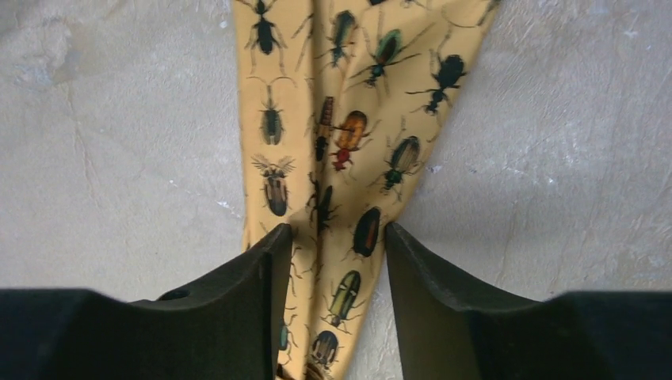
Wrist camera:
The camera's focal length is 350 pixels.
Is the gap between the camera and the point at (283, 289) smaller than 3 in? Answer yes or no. No.
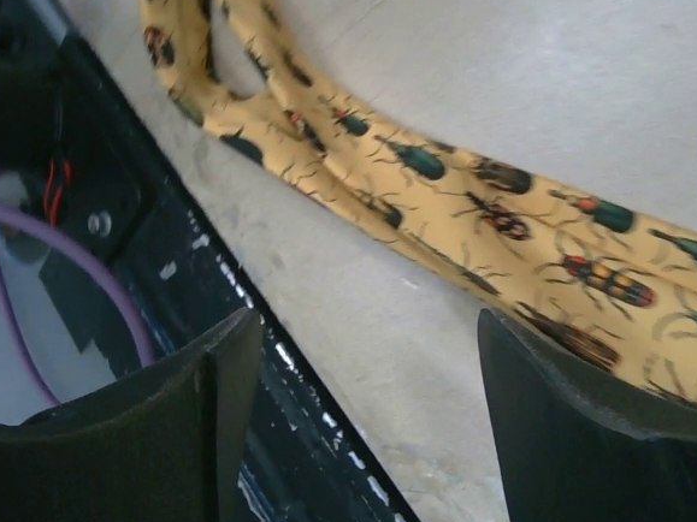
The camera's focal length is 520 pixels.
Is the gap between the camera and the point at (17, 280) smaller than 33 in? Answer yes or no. Yes.
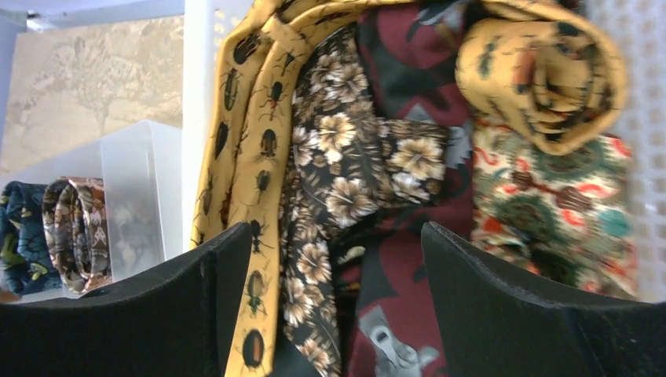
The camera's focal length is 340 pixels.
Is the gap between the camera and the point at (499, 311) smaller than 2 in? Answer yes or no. No.
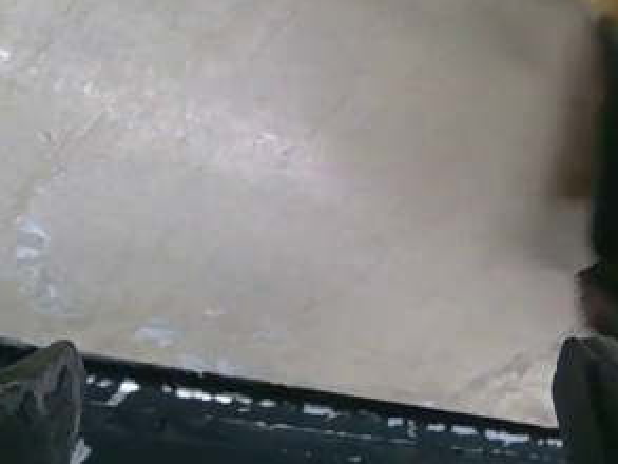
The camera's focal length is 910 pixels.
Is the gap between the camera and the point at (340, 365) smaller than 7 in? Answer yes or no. No.
